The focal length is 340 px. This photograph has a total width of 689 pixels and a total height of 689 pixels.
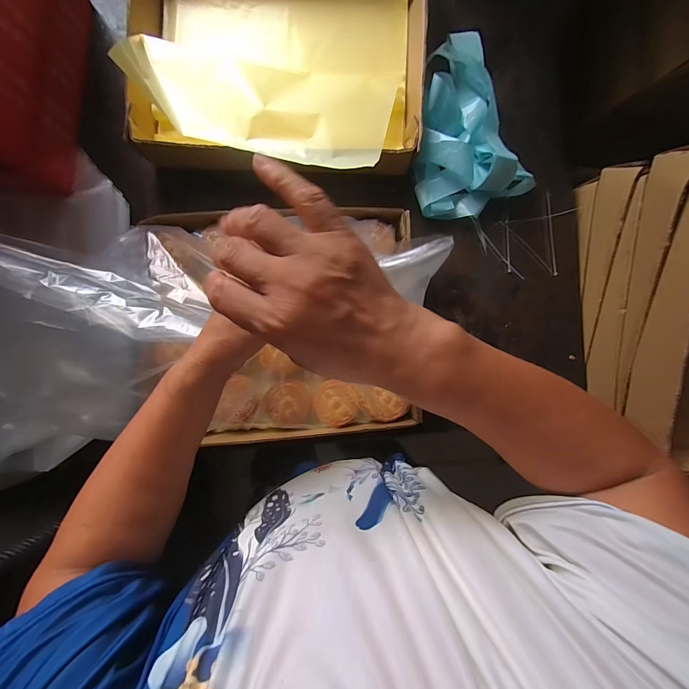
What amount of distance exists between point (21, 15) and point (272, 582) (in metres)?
0.79

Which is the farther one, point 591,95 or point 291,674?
point 591,95

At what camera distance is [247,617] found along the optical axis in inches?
8.62

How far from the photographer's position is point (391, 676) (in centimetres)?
17.1

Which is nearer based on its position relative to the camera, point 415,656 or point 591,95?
point 415,656

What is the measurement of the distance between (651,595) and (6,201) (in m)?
0.92

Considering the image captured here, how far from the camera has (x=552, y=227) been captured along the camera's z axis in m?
0.62

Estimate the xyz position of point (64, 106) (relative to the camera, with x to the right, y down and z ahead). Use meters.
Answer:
(-0.464, -0.395, 0.566)

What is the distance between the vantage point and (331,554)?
252 mm

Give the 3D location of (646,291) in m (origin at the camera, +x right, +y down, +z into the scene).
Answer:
(0.445, -0.079, 0.503)

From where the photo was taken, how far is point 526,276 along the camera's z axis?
60.1 cm

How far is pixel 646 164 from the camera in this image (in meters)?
0.52

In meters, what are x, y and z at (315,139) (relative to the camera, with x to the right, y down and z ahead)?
(-0.044, -0.318, 0.529)

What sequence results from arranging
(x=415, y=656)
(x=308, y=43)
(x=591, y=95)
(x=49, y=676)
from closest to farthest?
(x=415, y=656) → (x=49, y=676) → (x=308, y=43) → (x=591, y=95)

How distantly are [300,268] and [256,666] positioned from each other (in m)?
0.23

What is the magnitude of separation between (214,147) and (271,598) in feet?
1.93

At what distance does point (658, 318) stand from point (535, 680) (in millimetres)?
520

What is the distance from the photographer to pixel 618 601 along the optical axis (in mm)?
178

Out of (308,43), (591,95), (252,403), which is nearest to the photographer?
(252,403)

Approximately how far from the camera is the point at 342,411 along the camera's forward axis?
0.53 metres

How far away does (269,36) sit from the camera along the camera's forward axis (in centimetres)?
58.9

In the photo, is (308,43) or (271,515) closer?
(271,515)

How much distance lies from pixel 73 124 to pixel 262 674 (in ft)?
2.63
